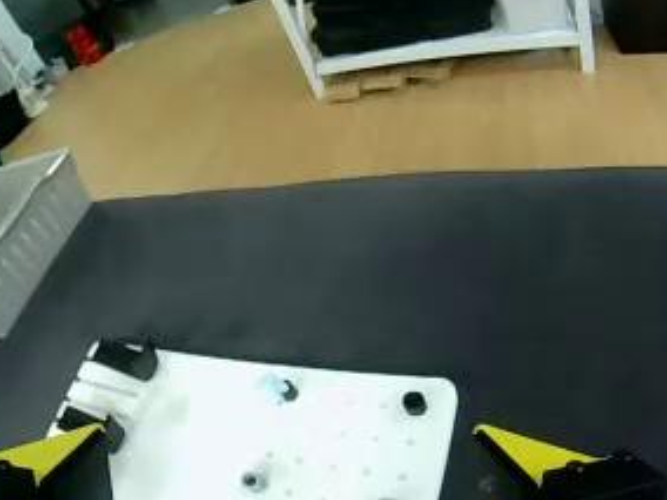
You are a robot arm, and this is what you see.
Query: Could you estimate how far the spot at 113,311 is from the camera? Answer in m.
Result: 0.42 metres.
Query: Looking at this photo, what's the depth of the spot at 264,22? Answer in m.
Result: 3.10 metres.
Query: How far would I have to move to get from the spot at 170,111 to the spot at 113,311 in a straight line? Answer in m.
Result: 2.45 metres.
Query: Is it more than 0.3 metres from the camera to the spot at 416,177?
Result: Yep.
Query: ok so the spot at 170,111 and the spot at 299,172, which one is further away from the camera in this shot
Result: The spot at 170,111.
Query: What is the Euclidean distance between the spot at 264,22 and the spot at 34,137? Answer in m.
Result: 2.07 metres.
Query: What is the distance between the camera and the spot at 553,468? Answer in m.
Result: 0.08 metres.
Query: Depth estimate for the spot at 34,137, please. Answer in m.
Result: 3.42 metres.
